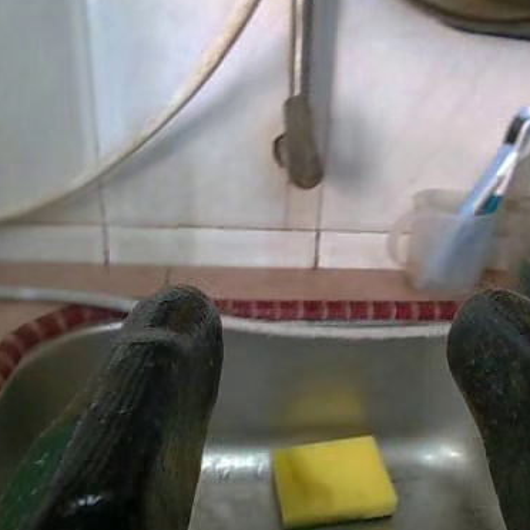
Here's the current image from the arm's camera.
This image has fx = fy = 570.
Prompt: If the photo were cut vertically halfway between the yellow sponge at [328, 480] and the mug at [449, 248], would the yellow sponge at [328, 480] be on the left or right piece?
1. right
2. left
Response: 2. left

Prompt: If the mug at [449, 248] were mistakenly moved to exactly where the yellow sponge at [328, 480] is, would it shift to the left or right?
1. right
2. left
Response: 2. left

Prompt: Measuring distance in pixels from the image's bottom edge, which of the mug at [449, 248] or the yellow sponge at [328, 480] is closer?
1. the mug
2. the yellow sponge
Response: 2. the yellow sponge

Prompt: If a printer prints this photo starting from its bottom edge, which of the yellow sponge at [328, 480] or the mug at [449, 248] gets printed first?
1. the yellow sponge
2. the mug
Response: 1. the yellow sponge

